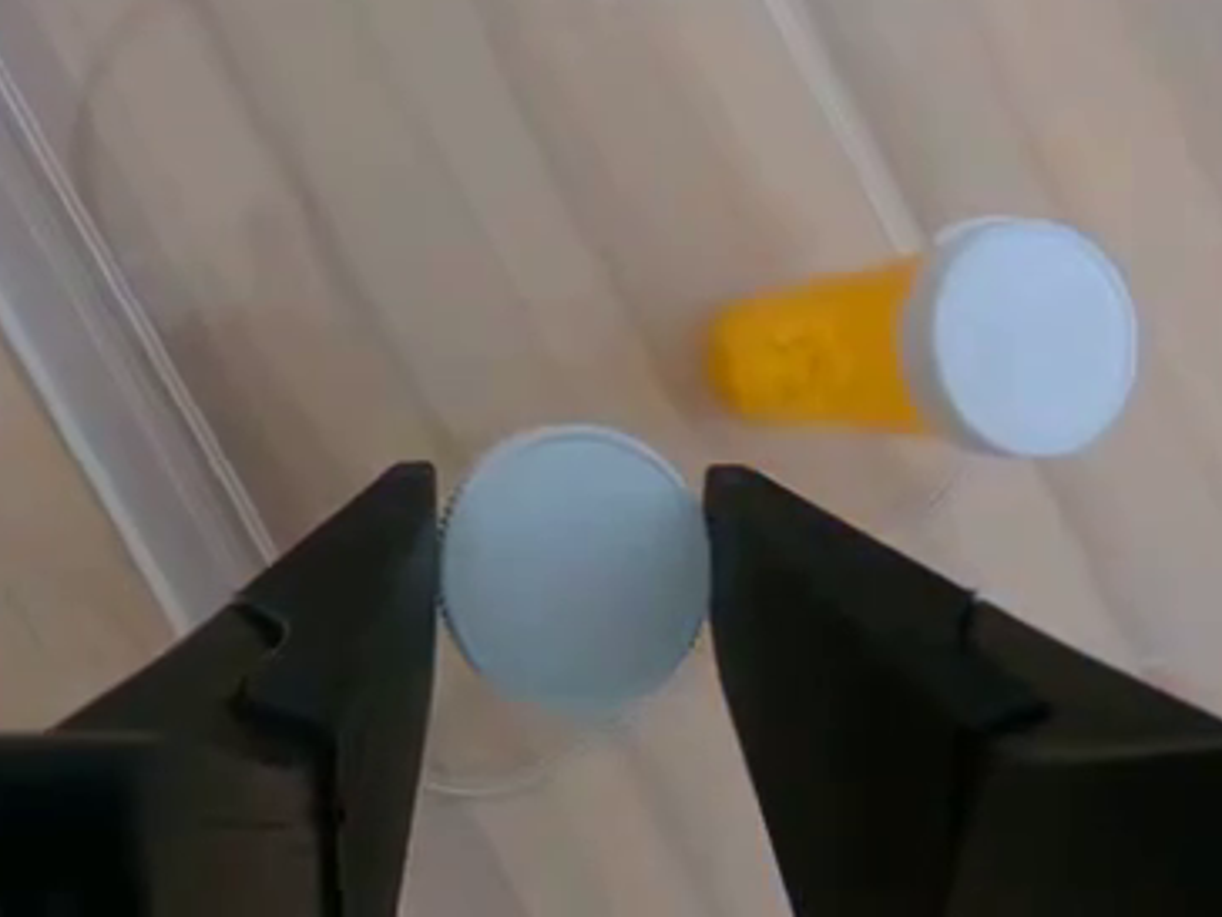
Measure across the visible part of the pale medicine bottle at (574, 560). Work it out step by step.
Physical size ≈ 2.8 cm
Edge pixels: (574, 424), (574, 717)
Size in the image = 717 - 424 = 293 px
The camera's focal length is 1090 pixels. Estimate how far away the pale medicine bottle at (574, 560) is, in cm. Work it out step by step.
Depth = focal length * physical size / size in the image = 1090 * 2.8 / 293 = 10.4 cm
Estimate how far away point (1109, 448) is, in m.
0.198
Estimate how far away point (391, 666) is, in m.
0.075
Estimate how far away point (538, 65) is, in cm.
18.1
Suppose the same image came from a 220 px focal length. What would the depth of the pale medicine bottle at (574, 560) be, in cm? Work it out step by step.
Depth = focal length * physical size / size in the image = 220 * 2.8 / 293 = 2.1 cm
